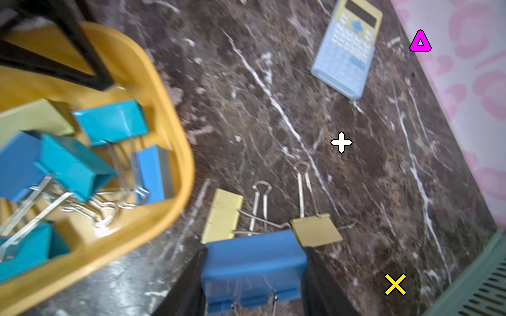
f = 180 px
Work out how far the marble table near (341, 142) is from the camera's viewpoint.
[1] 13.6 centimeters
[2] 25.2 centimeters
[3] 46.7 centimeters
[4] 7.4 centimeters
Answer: [2]
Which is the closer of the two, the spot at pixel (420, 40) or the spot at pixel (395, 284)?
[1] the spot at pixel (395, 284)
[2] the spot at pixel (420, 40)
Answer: [1]
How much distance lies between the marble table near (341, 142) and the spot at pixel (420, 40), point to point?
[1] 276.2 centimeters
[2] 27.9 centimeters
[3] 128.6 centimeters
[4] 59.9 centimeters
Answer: [2]
